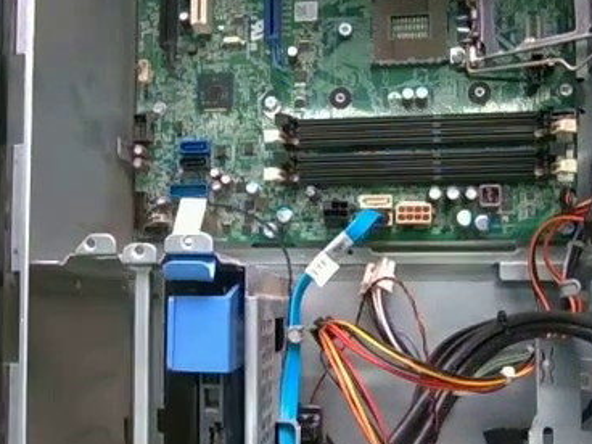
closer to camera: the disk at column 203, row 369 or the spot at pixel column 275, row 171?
Should be the disk at column 203, row 369.

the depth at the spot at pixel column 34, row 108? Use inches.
Roughly 10.9 in from the viewpoint.

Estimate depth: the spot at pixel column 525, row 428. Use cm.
Maybe 34.1 cm.

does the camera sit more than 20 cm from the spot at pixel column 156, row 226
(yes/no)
yes

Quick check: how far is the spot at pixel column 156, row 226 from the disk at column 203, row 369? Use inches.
They're about 6.5 in apart.

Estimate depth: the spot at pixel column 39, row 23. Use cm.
That's 28.3 cm.

